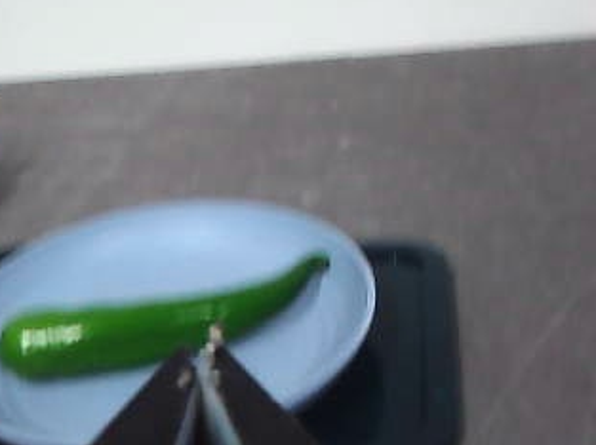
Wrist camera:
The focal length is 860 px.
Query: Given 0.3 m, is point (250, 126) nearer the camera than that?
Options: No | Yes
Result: No
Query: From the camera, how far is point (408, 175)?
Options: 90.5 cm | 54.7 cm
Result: 54.7 cm
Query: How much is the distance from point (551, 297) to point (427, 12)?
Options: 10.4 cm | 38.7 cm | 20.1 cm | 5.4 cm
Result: 38.7 cm
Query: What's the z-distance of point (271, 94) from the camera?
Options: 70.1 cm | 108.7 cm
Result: 70.1 cm
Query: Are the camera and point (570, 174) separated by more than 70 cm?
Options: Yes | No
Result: No
